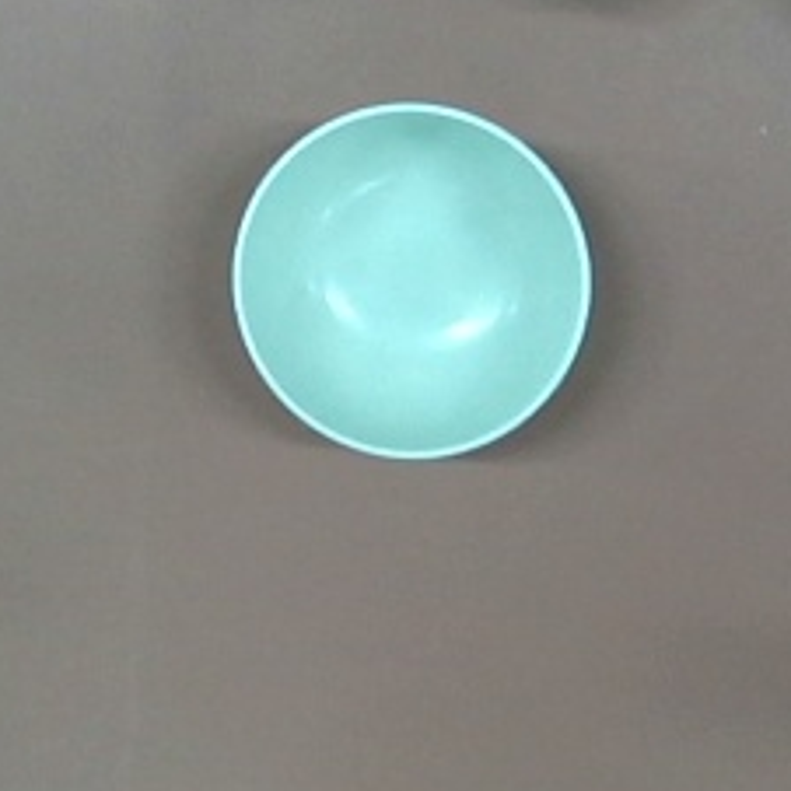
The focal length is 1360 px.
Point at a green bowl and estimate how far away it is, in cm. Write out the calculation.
Pixel: (414, 253)
Edge pixels: (236, 280), (589, 280)
Size in the image = 589 - 236 = 353 px
Actual size ≈ 13.6 cm
Depth = focal length · actual size / size in the image = 1360 · 13.6 / 353 = 52.4 cm
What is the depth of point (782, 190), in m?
0.555
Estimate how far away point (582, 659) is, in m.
0.605
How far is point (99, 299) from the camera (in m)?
0.570
